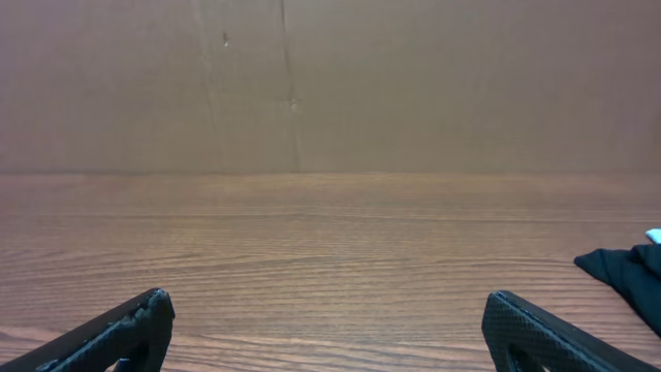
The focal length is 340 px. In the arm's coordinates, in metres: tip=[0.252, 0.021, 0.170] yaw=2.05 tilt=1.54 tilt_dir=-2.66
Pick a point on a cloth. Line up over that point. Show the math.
Cloth: at (627, 269)
Going straight down, the gripper lands: below the image
Offset right in the image ≈ 0.297 m
Offset up in the image ≈ 0.196 m
Image right, in the arm's axes = (cos(yaw), sin(yaw)) = (cos(2.05), sin(2.05)) = (-0.461, 0.887)
Image up, in the arm's axes = (-sin(yaw), cos(yaw)) = (-0.887, -0.461)
Move = offset right × image right + offset up × image up = 0.297 × (-0.461, 0.887) + 0.196 × (-0.887, -0.461) = (-0.311, 0.173) m
Target = tip + move = (0.252, 0.021) + (-0.311, 0.173) = (-0.059, 0.194) m
Distance to move = √((-0.311)² + 0.173²) = 0.356 m
Lined up to begin with (within 0.02 m)? 0.356 ≥ 0.02, so no
